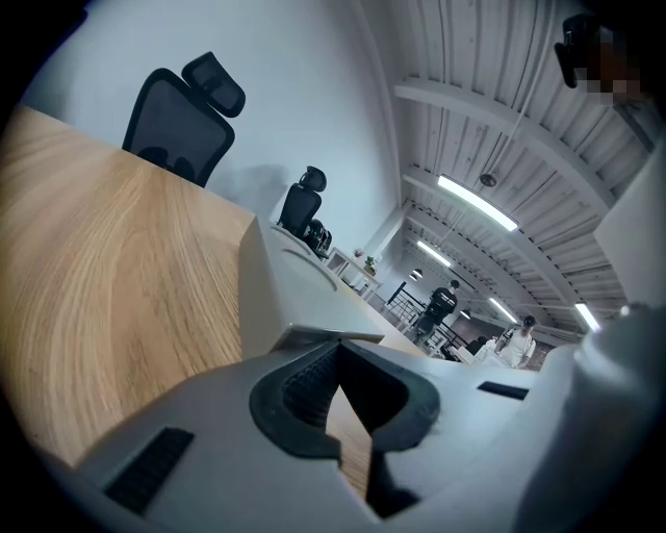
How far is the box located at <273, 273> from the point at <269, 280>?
Around 7 mm.

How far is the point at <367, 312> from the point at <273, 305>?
Around 411 mm.

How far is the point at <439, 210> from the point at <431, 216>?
Around 440 mm.

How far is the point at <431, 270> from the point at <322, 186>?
Around 4697 mm.

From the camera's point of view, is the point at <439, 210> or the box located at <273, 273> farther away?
The point at <439, 210>.

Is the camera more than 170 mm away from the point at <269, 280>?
No.

